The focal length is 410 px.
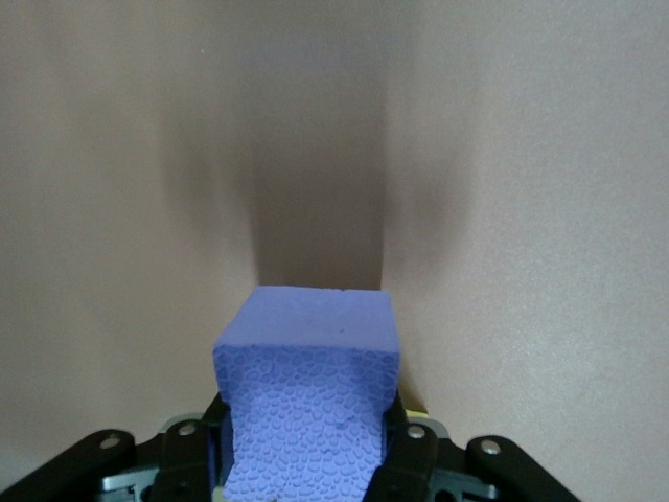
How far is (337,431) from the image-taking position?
0.132 metres

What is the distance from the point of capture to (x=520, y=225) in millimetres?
177

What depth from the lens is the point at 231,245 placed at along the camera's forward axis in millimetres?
216

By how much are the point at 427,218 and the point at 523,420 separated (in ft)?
0.375

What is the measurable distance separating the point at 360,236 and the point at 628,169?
114mm

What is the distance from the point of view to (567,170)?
0.544 feet

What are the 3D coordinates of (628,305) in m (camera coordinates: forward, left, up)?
(0.174, -0.126, -0.022)

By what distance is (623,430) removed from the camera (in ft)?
0.625

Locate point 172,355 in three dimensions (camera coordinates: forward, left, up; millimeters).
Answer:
(248, 101, -61)

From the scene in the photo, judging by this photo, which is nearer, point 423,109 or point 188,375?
point 423,109

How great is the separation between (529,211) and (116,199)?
214mm

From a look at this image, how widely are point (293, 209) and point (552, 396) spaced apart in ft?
0.511

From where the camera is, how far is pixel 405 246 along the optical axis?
192 millimetres

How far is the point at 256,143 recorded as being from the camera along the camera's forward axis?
0.197m

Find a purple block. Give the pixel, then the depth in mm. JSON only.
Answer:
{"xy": [309, 389], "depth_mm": 129}

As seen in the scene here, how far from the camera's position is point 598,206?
167mm

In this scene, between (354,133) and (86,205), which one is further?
(86,205)

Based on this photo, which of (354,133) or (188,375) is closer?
(354,133)
